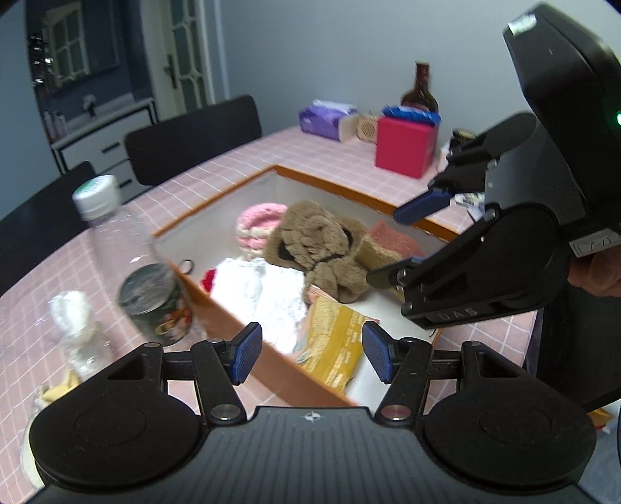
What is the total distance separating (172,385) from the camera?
10.46 inches

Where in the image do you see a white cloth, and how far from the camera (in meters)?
(268, 287), 0.315 meters

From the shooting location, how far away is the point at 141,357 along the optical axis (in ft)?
0.261

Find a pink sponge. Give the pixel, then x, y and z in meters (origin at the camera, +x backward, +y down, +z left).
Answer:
(392, 238), at (-0.303, -0.021, -0.085)

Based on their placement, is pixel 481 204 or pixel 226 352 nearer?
pixel 226 352

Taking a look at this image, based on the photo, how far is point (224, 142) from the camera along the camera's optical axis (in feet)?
2.441

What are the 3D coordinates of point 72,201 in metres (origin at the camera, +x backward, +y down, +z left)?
(-0.485, -0.129, 0.550)

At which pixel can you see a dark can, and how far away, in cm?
(155, 302), 20.7 cm

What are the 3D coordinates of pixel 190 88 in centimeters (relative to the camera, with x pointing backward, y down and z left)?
(-138.7, -99.6, 71.8)

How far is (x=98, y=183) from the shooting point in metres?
0.152

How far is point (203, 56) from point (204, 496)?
137.3 cm

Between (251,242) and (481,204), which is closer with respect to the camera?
(251,242)

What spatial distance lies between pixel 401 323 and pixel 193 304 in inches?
9.00

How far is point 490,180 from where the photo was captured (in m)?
0.127

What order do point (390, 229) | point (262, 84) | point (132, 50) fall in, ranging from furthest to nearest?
point (132, 50)
point (262, 84)
point (390, 229)

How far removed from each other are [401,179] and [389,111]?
15.2cm

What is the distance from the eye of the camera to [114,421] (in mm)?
45

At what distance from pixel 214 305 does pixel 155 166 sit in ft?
2.031

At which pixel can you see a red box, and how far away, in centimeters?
[404, 145], 55.2 centimeters

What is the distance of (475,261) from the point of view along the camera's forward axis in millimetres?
110

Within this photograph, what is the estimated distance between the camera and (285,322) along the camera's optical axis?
0.977ft

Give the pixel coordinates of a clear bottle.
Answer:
(113, 240)

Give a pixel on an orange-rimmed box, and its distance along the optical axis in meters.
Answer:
(217, 310), 0.212 meters
